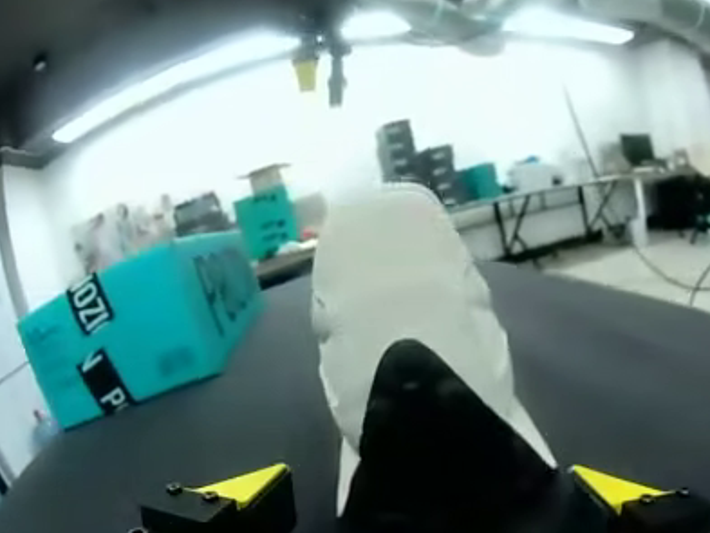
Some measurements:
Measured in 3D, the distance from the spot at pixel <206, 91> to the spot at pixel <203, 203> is 1.15 m.
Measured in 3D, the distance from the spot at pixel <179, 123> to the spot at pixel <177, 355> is 3.25 m.
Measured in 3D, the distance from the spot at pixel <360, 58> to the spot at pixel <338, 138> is 0.78 m.
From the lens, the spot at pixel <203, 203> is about 2.69 m away.
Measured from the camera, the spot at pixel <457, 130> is 3.19 m away.
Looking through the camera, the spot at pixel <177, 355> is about 0.39 m away.
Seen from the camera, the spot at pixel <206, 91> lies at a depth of 2.99 m.
